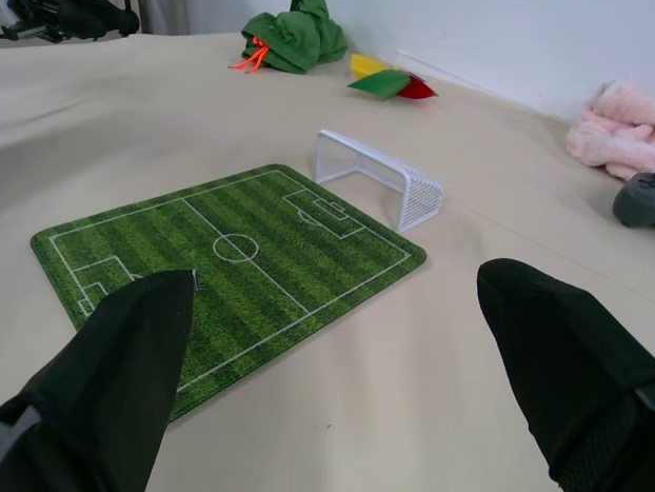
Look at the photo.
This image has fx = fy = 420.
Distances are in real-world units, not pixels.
What distance is there between the point at (232, 405) and the point at (202, 391)? Answer: 17 millimetres
What distance is there between the point at (470, 445) and the point at (507, 291)? Answer: 149 millimetres
What distance is there between the point at (175, 368) and the point at (28, 126)? Answer: 490 millimetres
Find which of the point at (507, 291) and the point at (300, 396) lies farther from the camera. Answer: the point at (300, 396)
Report the depth value at the point at (202, 391). Answer: 211 millimetres
Report the depth value at the point at (470, 445). Answer: 204 millimetres
Given the point at (175, 368) and the point at (28, 126), return the one closer to the camera. Answer: the point at (175, 368)
Looking at this photo, what's the depth of the point at (232, 405)? Answer: 209 millimetres
